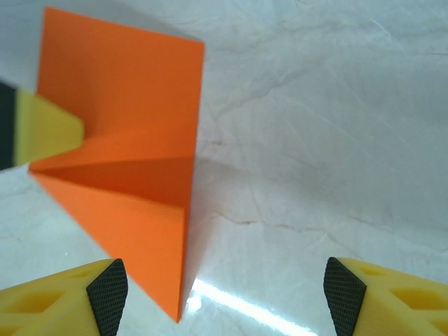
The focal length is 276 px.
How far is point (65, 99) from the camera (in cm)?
17.2
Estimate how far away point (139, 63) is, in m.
0.182
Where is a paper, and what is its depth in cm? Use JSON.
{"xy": [127, 140], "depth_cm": 17.6}
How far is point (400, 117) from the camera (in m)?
0.151
